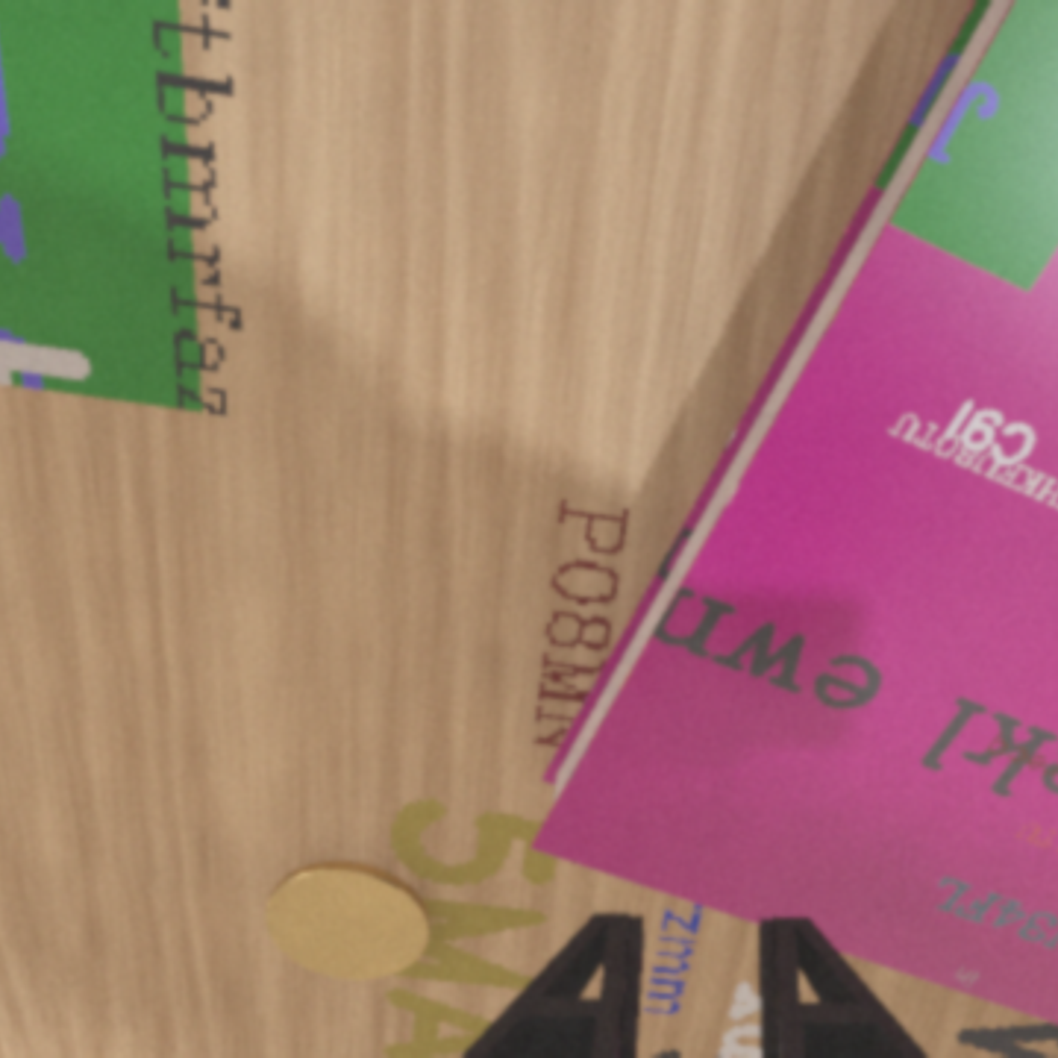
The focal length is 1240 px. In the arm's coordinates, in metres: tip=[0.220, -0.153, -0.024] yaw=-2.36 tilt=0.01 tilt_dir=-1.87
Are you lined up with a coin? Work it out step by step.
Coin: pixel (348, 921)
Spot straight below the gripper: (702, 777)
Offset right in the image ≈ -0.051 m
Offset up in the image ≈ -0.041 m
Image right, in the arm's axes = (cos(yaw), sin(yaw)) = (cos(-2.36), sin(-2.36)) = (-0.710, -0.704)
Image up, in the arm's axes = (-sin(yaw), cos(yaw)) = (0.704, -0.710)
Move = offset right · image right + offset up · image up = -0.051 · (-0.710, -0.704) + (-0.041) · (0.704, -0.710) = (0.007, 0.065) m
New position = tip + move = (0.220, -0.153) + (0.007, 0.065) = (0.227, -0.088) m
Length of the move = √(0.007² + 0.065²) = 0.065 m
Lined up (within 0.02 m)? 0.065 ≥ 0.02, so no
